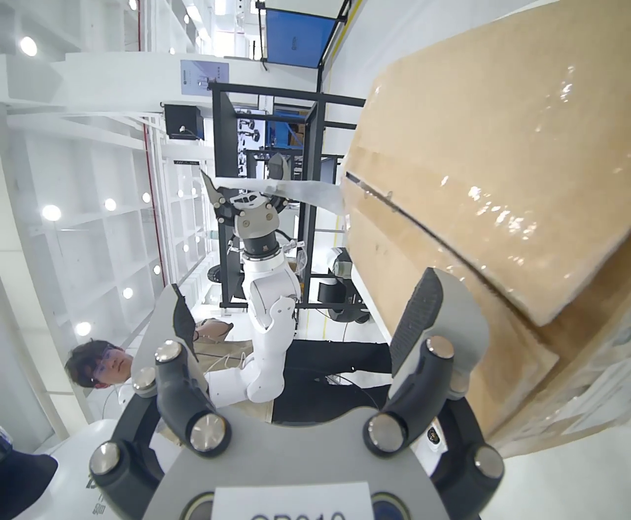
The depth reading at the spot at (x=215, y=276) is 170.6 cm.
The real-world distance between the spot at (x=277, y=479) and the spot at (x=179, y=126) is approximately 390.8 cm.
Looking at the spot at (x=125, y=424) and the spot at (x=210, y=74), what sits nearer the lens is the spot at (x=125, y=424).
